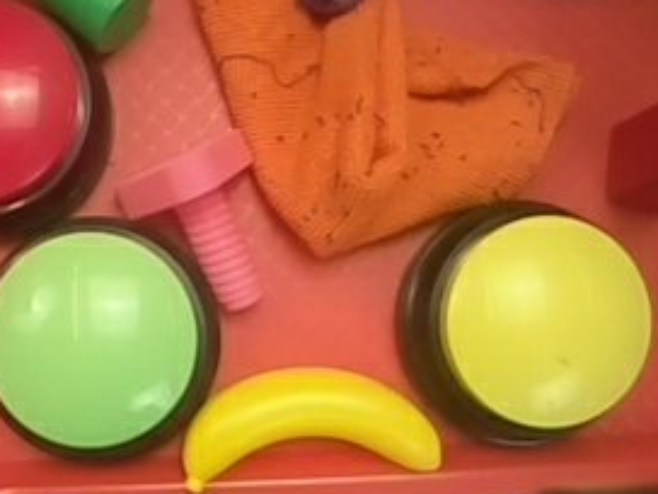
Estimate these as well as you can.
Input: Judge whether the banana @ x=310, y=424 lies more than 62cm away from the camera. True or false?
Output: false
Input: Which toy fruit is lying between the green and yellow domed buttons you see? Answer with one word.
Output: Banana
Input: If I'm looking through this camera, how far away is the surface at x=344, y=13 in centimetres? Use a full sentence.
Output: From where the picture was taken, the surface at x=344, y=13 is about 29.3cm away.
Input: how far away is the orange cloth @ x=395, y=107 from the camera in this shot
Give it in centimetres. Use a full sentence.
Output: Judging by eye, the orange cloth @ x=395, y=107 is 27.0cm from the camera.
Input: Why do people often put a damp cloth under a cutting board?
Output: It keeps the board from sliding around while they chop.
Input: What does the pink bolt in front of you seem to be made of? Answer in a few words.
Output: Pink plastic
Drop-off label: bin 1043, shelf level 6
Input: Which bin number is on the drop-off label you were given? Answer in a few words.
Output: Bin 1043
Input: Estimate the distance that separates the orange cloth @ x=395, y=107 and the surface at x=344, y=13. Give it in centimetres. Use a full sentence.
Output: The real-world distance between the orange cloth @ x=395, y=107 and the surface at x=344, y=13 is approximately 4.7cm.
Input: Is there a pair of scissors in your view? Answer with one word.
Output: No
